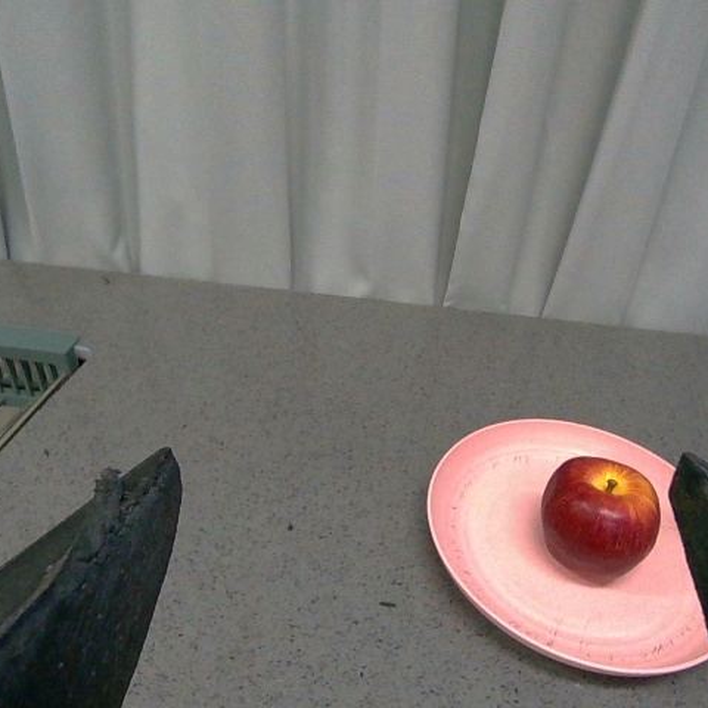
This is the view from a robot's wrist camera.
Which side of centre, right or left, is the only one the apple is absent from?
left

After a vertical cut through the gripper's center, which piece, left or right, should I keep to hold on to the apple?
right

